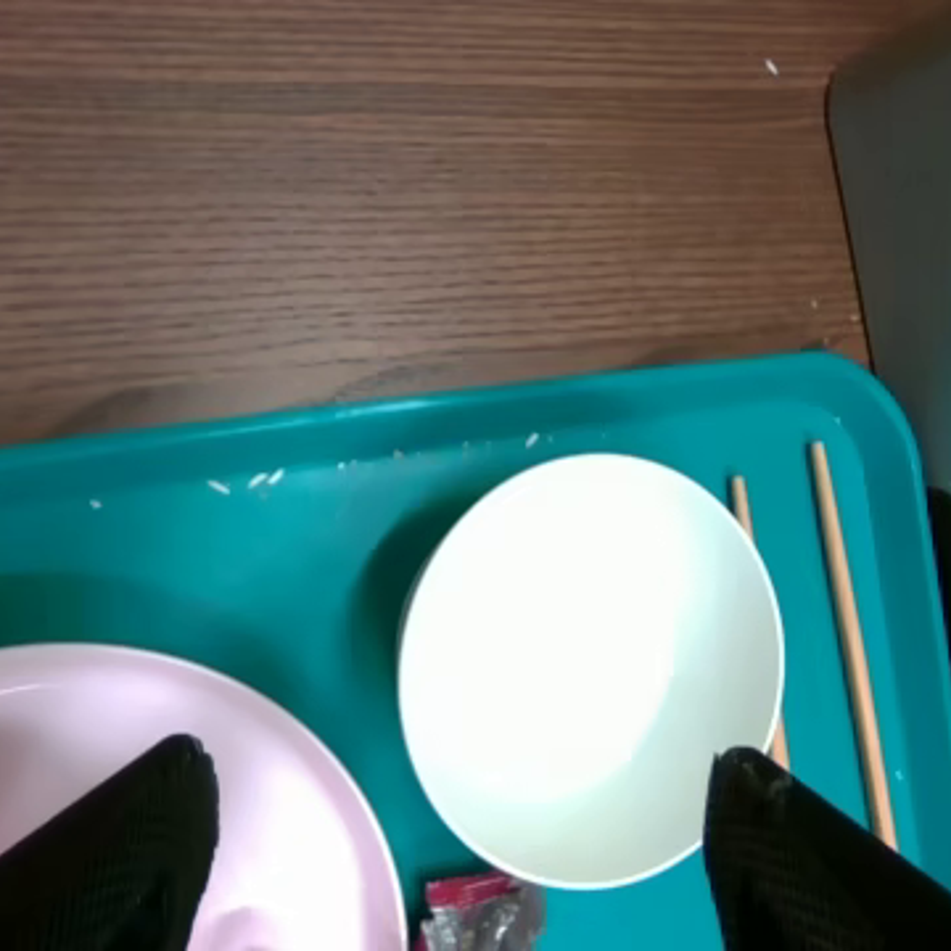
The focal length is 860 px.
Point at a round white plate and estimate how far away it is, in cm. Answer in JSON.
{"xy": [587, 659], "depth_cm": 28.2}
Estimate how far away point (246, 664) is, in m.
0.253
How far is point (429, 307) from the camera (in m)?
0.279
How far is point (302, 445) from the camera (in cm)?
25.5
